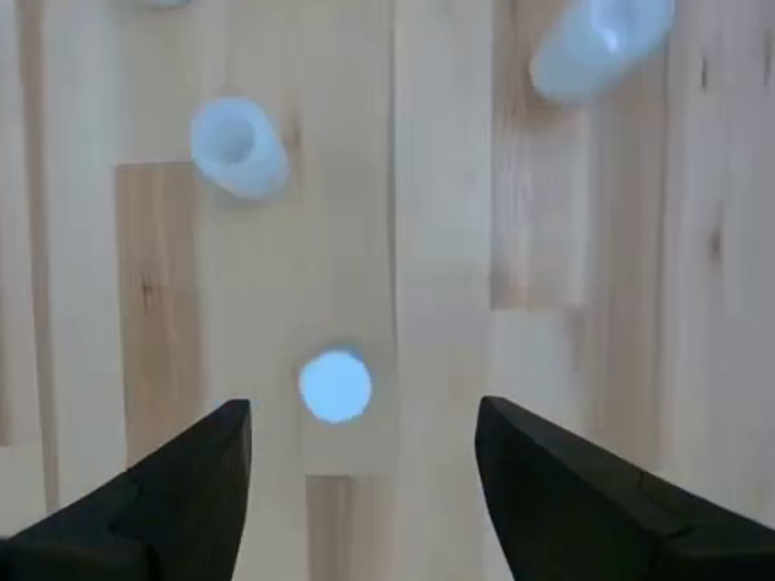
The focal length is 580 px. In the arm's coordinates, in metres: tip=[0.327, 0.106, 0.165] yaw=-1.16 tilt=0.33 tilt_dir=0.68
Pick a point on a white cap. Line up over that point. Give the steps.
White cap: pixel (334, 381)
Where the gripper would land: (366, 364)
Error right in the picture: about -0.012 m
Error up in the picture: about -0.007 m
Picture right, in the arm's axes = (cos(yaw), sin(yaw)) = (cos(-1.16), sin(-1.16)) = (0.399, -0.917)
Picture up, in the arm's axes = (-sin(yaw), cos(yaw)) = (0.917, 0.399)
Move = error right * picture right + error up * picture up = -0.012 * (0.399, -0.917) + (-0.007) * (0.917, 0.399) = (-0.011, 0.008) m
New position = tip + move = (0.327, 0.106) + (-0.011, 0.008) = (0.316, 0.114) m
Distance to move = sqrt((-0.011)^2 + 0.008^2) = 0.014 m
Lined up already (within 0.02 m)? 0.014 < 0.02, so yes
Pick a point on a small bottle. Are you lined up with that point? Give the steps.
Small bottle: pixel (236, 143)
Where the gripper would land: (366, 364)
Error right in the picture: about -0.048 m
Error up in the picture: about 0.082 m
Picture right, in the arm's axes = (cos(yaw), sin(yaw)) = (cos(-1.16), sin(-1.16)) = (0.399, -0.917)
Picture up, in the arm's axes = (-sin(yaw), cos(yaw)) = (0.917, 0.399)
Move = error right * picture right + error up * picture up = -0.048 * (0.399, -0.917) + 0.082 * (0.917, 0.399) = (0.056, 0.077) m
New position = tip + move = (0.327, 0.106) + (0.056, 0.077) = (0.383, 0.183) m
Distance to move = sqrt(0.056^2 + 0.077^2) = 0.095 m
Lined up (within 0.02 m)? 0.095 >= 0.02, so no
